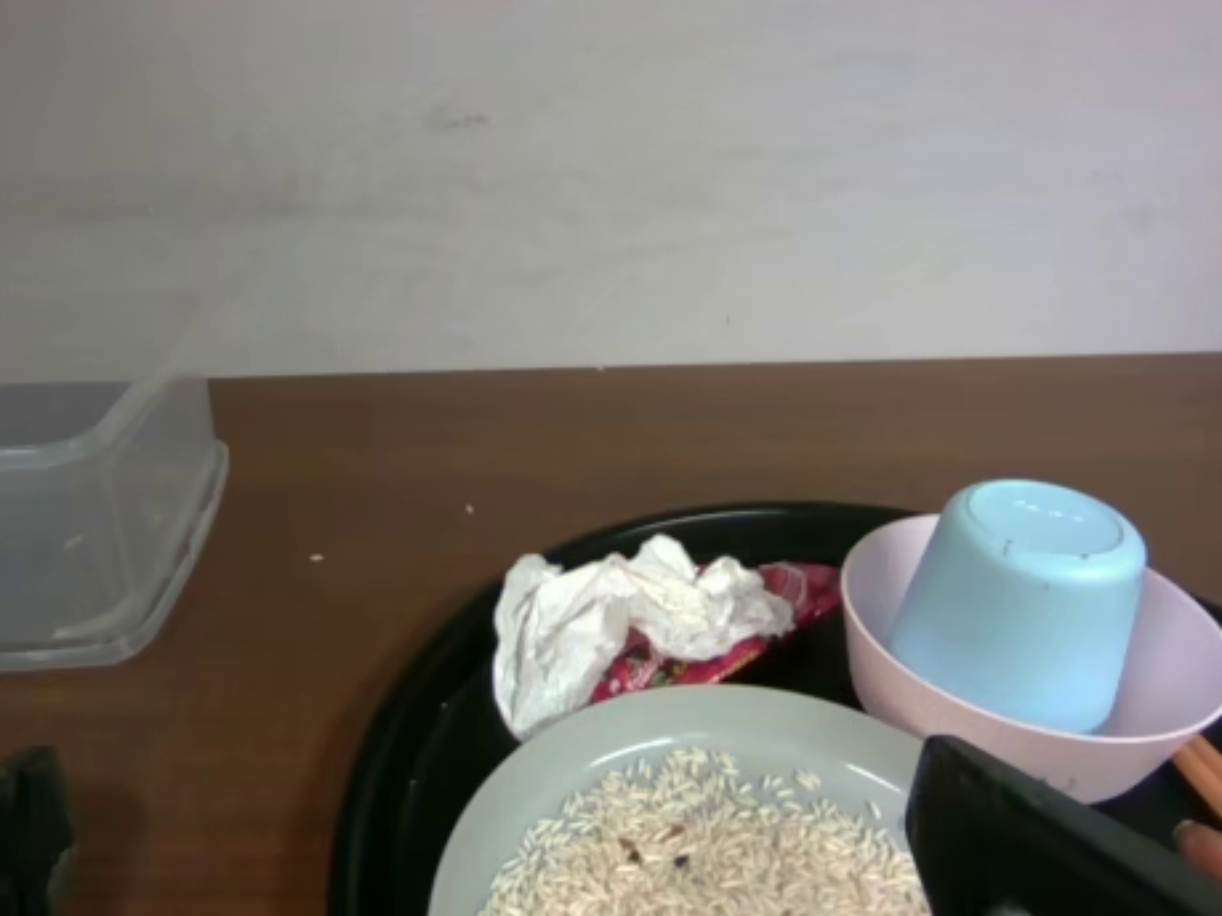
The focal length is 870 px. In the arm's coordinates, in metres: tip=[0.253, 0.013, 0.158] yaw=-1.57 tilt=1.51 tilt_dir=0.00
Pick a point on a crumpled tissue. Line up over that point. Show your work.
Crumpled tissue: at (616, 619)
Going straight down, the gripper lands: below the picture
Error right in the picture ≈ 0.043 m
Error up in the picture ≈ 0.204 m
Picture right, in the arm's axes = (cos(yaw), sin(yaw)) = (cos(-1.57), sin(-1.57)) = (0.001, -1.000)
Picture up, in the arm's axes = (-sin(yaw), cos(yaw)) = (1.000, 0.001)
Move = error right × picture right + error up × picture up = 0.043 × (0.001, -1.000) + 0.204 × (1.000, 0.001) = (0.204, -0.043) m
Goal = tip + move = (0.253, 0.013) + (0.204, -0.043) = (0.457, -0.030) m
Length of the move = √(0.204² + (-0.043)²) = 0.208 m
Already lined up (within 0.02 m)? 0.208 ≥ 0.02, so no
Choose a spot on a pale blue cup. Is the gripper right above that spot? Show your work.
Pale blue cup: at (1015, 600)
Going straight down, the gripper lands: below the picture
Error right in the picture ≈ 0.162 m
Error up in the picture ≈ 0.152 m
Picture right, in the arm's axes = (cos(yaw), sin(yaw)) = (cos(-1.57), sin(-1.57)) = (0.001, -1.000)
Picture up, in the arm's axes = (-sin(yaw), cos(yaw)) = (1.000, 0.001)
Move = error right × picture right + error up × picture up = 0.162 × (0.001, -1.000) + 0.152 × (1.000, 0.001) = (0.152, -0.162) m
Goal = tip + move = (0.253, 0.013) + (0.152, -0.162) = (0.405, -0.149) m
Length of the move = √(0.152² + (-0.162)²) = 0.222 m
Lined up (within 0.02 m)? 0.222 ≥ 0.02, so no
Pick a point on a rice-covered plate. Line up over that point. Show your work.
Rice-covered plate: at (762, 717)
Going straight down, the gripper lands: below the picture
Error right in the picture ≈ 0.090 m
Error up in the picture ≈ 0.159 m
Picture right, in the arm's axes = (cos(yaw), sin(yaw)) = (cos(-1.57), sin(-1.57)) = (0.001, -1.000)
Picture up, in the arm's axes = (-sin(yaw), cos(yaw)) = (1.000, 0.001)
Move = error right × picture right + error up × picture up = 0.090 × (0.001, -1.000) + 0.159 × (1.000, 0.001) = (0.159, -0.090) m
Goal = tip + move = (0.253, 0.013) + (0.159, -0.090) = (0.412, -0.077) m
Length of the move = √(0.159² + (-0.090)²) = 0.183 m
Already lined up (within 0.02 m)? 0.183 ≥ 0.02, so no
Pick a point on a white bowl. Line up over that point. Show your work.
White bowl: at (1186, 685)
Going straight down, the gripper lands: below the picture
Error right in the picture ≈ 0.224 m
Error up in the picture ≈ 0.145 m
Picture right, in the arm's axes = (cos(yaw), sin(yaw)) = (cos(-1.57), sin(-1.57)) = (0.001, -1.000)
Picture up, in the arm's axes = (-sin(yaw), cos(yaw)) = (1.000, 0.001)
Move = error right × picture right + error up × picture up = 0.224 × (0.001, -1.000) + 0.145 × (1.000, 0.001) = (0.145, -0.224) m
Goal = tip + move = (0.253, 0.013) + (0.145, -0.224) = (0.398, -0.211) m
Length of the move = √(0.145² + (-0.224)²) = 0.267 m
Already lined up (within 0.02 m)? 0.267 ≥ 0.02, so no
